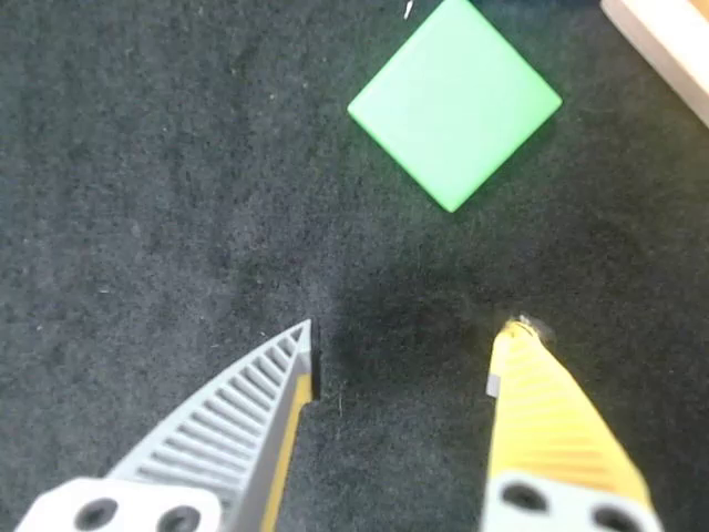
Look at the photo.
* **depth of the spot at (540, 389):** 3.9 inches
* **viewer distance to the green square near (454, 103):** 4.4 inches
* **depth at the spot at (255, 310):** 5.2 inches
* **distance camera to the spot at (302, 345):** 4.4 inches
* **real distance the green square near (454, 103) to the spot at (58, 93):** 3.9 inches
* **the spot at (74, 472) depth (from camera):** 5.7 inches
